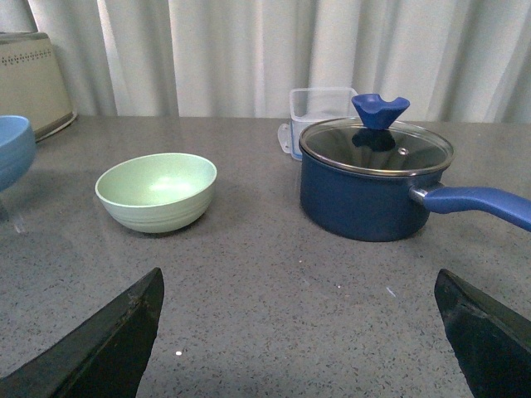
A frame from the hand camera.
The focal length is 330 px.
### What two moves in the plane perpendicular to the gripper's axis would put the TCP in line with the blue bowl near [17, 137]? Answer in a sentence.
To line the gripper up with the blue bowl near [17, 137] in its own frame, it should move 10.6 in left and 1.7 in down.

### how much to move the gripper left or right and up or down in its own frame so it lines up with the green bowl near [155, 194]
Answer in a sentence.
Aligning the claw with the green bowl near [155, 194] in the tool frame takes 5.9 in left and 5.2 in down.

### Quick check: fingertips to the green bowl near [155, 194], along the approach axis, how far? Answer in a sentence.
The approach-axis offset between the TCP and the green bowl near [155, 194] is 11.6 in.

